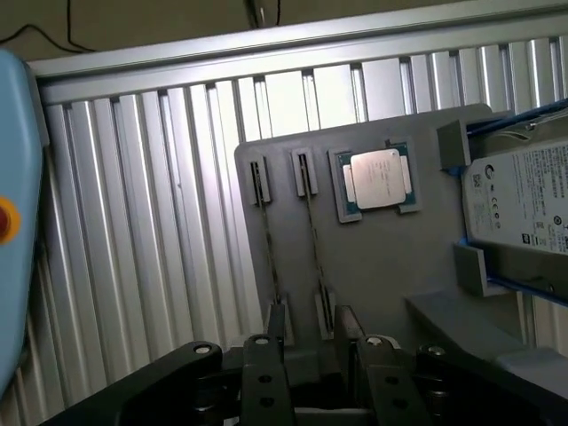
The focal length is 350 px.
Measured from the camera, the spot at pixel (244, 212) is 0.283 metres away.
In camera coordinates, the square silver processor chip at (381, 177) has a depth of 0.264 metres.
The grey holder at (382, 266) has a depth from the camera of 0.281 metres.
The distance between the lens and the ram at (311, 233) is 0.281 metres.
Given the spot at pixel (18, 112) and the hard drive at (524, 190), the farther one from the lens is the spot at pixel (18, 112).
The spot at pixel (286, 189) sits 0.279 metres from the camera.
